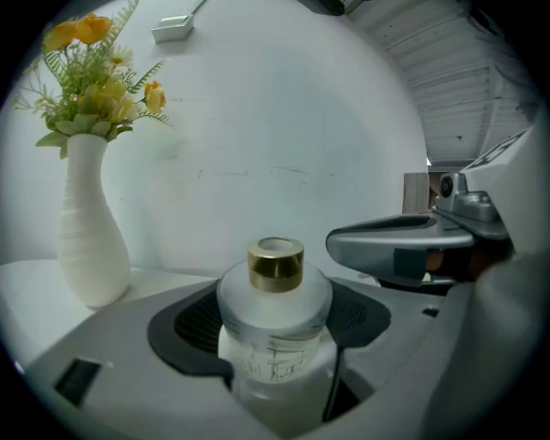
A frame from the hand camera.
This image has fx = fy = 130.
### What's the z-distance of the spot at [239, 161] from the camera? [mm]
215 millimetres

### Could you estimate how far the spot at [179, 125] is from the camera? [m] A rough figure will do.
0.17 metres

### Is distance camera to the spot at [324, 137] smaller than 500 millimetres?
Yes

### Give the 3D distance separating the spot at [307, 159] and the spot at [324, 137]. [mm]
83 millimetres

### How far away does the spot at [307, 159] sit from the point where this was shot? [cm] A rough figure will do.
26 centimetres

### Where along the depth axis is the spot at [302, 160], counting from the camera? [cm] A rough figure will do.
26 centimetres

